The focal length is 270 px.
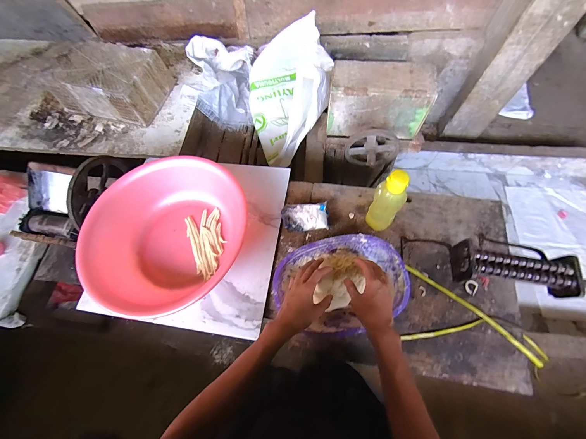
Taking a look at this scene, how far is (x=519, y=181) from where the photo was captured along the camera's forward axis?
67.81 inches

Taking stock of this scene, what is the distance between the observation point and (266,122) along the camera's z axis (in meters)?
1.23

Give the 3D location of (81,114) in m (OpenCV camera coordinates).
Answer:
(-1.027, -0.514, 1.290)

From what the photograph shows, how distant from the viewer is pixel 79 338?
4.578 ft

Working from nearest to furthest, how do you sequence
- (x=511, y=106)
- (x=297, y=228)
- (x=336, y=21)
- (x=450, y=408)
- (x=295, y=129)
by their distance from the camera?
(x=297, y=228)
(x=295, y=129)
(x=450, y=408)
(x=336, y=21)
(x=511, y=106)

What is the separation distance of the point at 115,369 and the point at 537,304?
2209 mm

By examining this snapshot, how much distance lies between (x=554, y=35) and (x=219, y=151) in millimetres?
1664

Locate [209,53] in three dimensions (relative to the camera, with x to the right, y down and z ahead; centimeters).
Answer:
(-43.2, -86.5, 137.7)

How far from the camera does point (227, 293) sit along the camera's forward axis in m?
0.68

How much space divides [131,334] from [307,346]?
120.5 cm

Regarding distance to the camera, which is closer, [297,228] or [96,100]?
[297,228]

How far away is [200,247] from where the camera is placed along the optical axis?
2.377ft

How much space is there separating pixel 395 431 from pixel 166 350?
1.35 meters

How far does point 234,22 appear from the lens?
1449 millimetres

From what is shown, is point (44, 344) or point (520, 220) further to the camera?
point (520, 220)

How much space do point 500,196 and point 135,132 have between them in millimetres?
2159

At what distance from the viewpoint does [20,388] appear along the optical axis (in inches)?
49.52

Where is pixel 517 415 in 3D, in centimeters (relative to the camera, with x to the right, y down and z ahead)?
(115.8, 101.2, 136.7)

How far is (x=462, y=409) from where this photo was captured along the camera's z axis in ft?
4.06

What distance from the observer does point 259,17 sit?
1.43m

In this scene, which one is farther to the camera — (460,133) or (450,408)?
(460,133)

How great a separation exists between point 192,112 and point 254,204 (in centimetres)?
78.0

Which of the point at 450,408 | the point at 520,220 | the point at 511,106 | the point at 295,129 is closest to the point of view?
the point at 295,129
